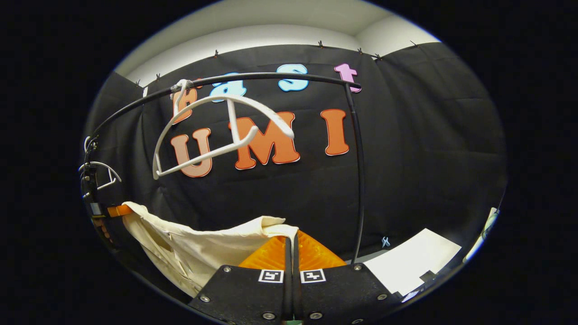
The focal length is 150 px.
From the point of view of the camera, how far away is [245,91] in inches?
28.85

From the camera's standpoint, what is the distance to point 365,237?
3.076ft

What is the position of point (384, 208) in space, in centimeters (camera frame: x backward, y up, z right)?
(-90.9, -37.5, 73.3)

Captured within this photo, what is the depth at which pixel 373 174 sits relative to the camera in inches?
34.12

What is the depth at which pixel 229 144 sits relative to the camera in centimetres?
76.5

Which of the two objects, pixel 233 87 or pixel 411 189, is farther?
pixel 411 189

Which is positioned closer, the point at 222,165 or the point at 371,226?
the point at 222,165

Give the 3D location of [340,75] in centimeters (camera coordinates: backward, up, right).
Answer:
(-77.6, 71.4, 34.6)

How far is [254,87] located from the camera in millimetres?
735

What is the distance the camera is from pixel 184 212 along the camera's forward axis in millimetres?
776

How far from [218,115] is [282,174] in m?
0.559

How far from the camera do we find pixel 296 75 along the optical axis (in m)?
0.274

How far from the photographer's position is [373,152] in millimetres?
851

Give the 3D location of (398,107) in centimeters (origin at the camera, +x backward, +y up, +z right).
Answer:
(-83.1, 53.6, 87.8)

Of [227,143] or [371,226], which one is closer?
[227,143]

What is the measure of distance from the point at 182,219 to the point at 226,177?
22.58 inches

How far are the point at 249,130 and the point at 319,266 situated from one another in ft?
2.615

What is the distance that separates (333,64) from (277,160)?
2.920 ft

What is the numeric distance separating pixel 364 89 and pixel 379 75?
31.5cm

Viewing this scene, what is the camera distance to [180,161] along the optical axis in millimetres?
727

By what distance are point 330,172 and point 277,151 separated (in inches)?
13.40
